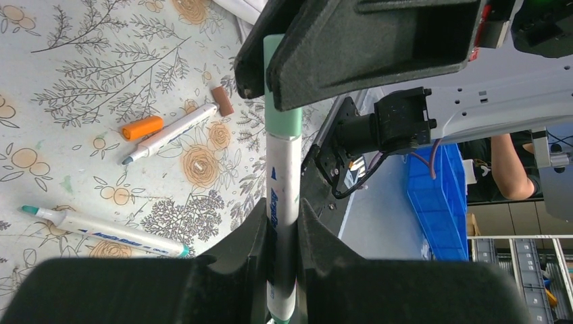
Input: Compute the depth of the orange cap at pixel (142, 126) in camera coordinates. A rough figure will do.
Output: 9 inches
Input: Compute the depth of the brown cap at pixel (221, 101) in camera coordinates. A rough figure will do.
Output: 12 inches
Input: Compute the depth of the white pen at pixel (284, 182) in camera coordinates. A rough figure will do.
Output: 4 inches
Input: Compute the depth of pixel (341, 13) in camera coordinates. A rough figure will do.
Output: 3 inches
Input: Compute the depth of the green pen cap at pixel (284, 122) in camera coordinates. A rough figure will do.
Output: 4 inches
